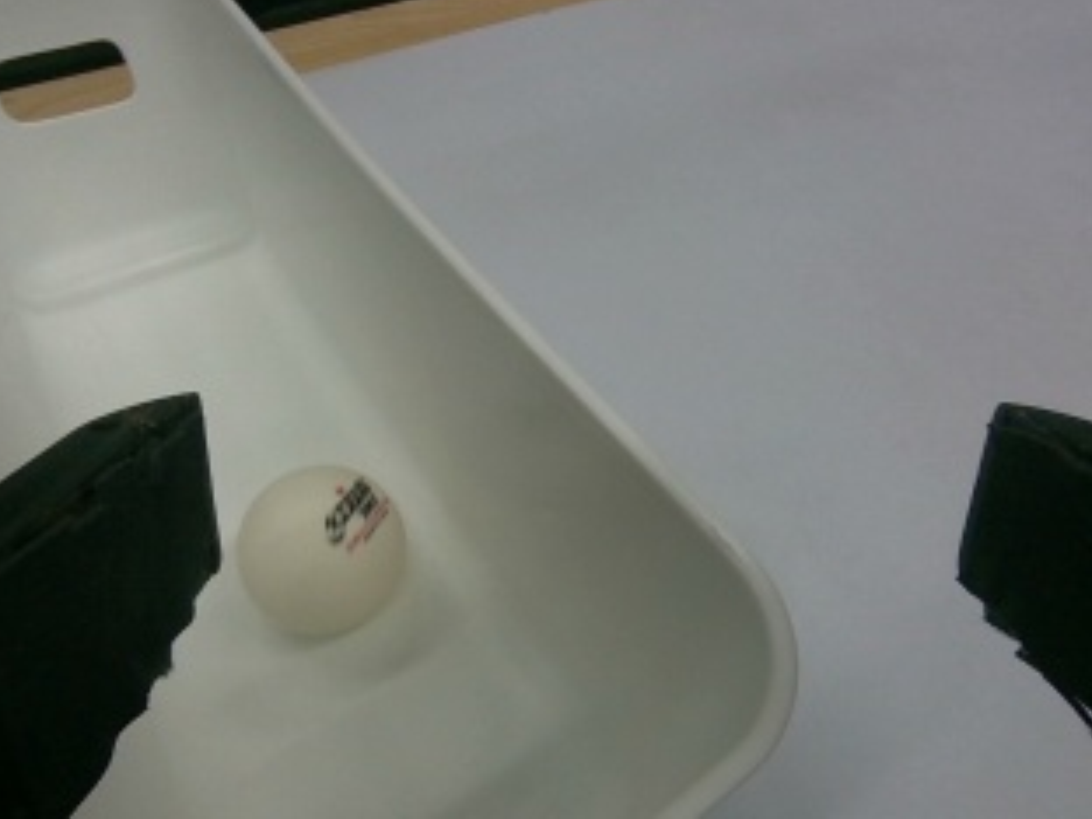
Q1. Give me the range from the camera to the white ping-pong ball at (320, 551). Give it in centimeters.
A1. I'd say 17.1 centimeters.

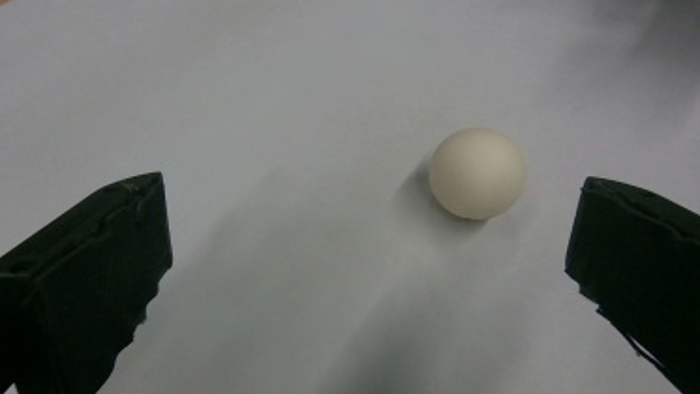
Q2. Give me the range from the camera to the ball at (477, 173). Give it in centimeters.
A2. I'd say 16.2 centimeters.

